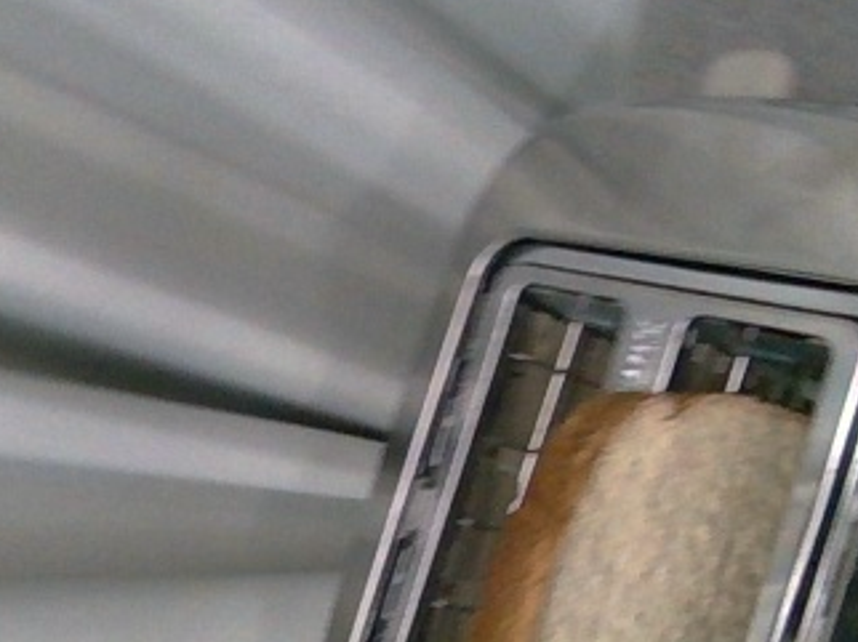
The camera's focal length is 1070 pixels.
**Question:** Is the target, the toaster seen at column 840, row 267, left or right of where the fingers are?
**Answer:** Right.

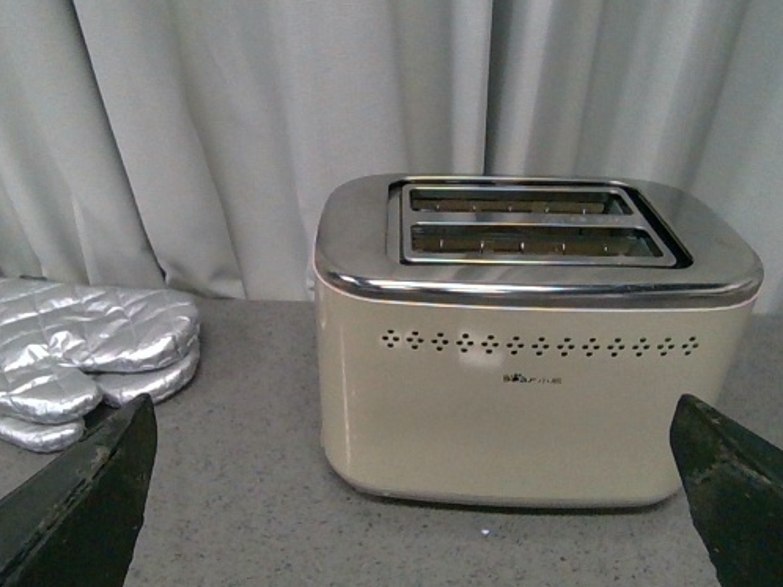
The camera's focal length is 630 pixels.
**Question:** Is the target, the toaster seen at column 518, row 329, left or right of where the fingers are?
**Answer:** Right.

